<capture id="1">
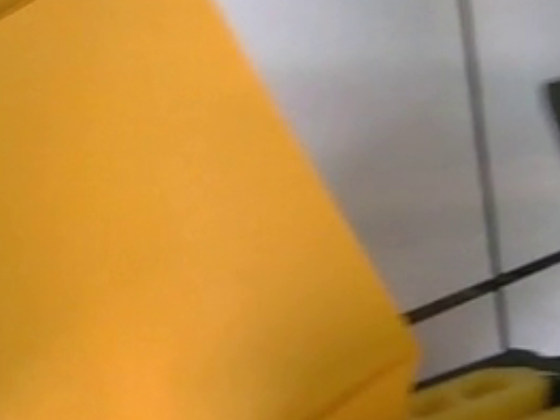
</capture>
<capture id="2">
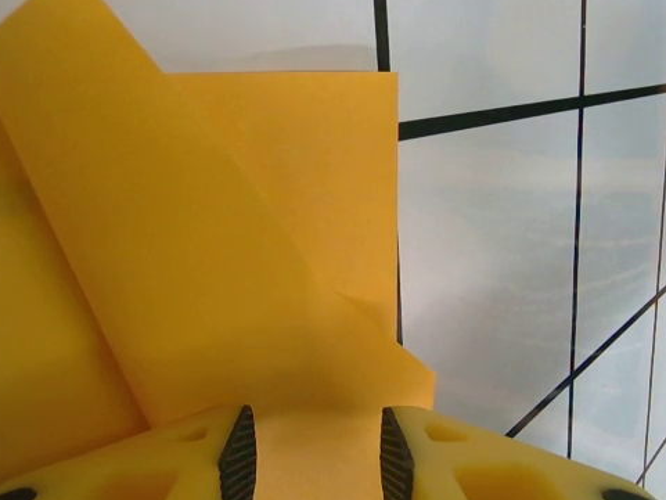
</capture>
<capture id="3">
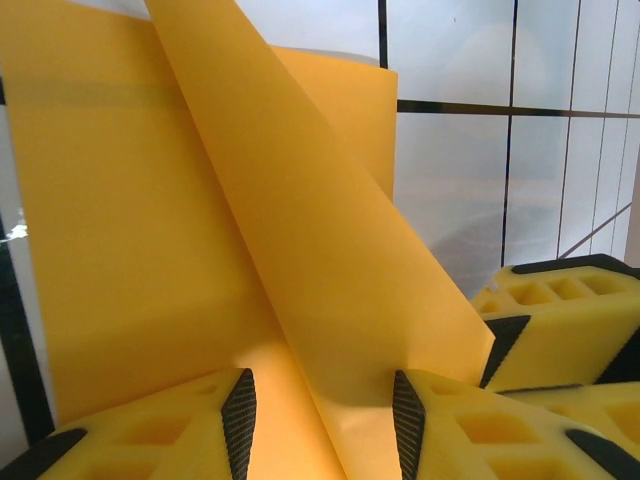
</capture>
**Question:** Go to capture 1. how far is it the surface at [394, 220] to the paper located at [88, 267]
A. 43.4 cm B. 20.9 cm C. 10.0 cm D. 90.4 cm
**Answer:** C.

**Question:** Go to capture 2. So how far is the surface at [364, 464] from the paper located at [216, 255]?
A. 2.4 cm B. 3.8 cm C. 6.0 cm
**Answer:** C.

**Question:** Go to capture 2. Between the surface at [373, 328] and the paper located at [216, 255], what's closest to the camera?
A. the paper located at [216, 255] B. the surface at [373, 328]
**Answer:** A.

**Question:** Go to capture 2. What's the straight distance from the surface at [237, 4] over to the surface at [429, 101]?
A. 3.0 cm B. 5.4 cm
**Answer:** B.

